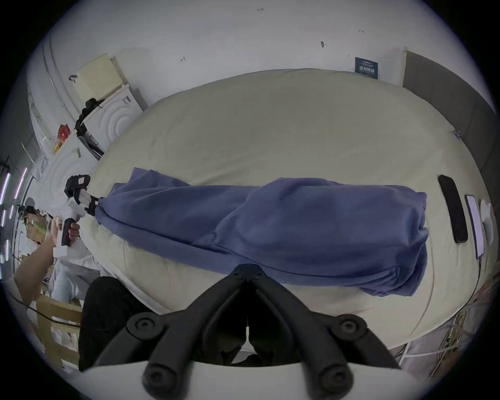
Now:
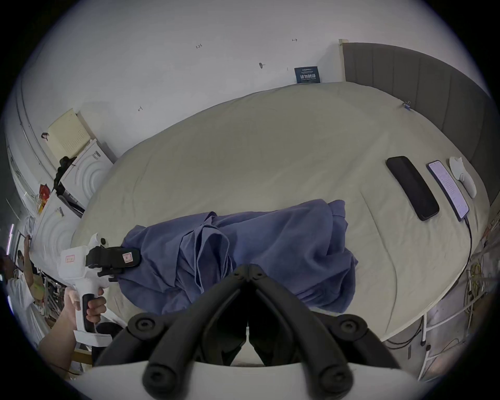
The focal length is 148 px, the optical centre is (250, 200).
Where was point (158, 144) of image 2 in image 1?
[199, 95]
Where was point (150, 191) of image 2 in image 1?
[190, 136]
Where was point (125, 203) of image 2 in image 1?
[155, 146]
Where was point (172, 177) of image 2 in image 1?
[220, 126]
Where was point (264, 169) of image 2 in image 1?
[335, 141]
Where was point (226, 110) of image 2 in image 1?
[281, 76]
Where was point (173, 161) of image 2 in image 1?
[221, 111]
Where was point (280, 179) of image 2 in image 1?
[353, 157]
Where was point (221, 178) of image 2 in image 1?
[286, 137]
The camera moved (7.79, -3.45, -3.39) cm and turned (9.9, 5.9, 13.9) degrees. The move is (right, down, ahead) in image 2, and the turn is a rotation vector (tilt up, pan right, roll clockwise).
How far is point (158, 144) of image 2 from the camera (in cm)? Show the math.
Same point in image 1: (199, 95)
Lens distortion: too large to triangulate
Depth by eye: about 68.6 cm
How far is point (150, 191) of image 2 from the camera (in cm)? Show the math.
Same point in image 1: (190, 136)
Lens distortion: too large to triangulate
Depth by eye: about 38.2 cm
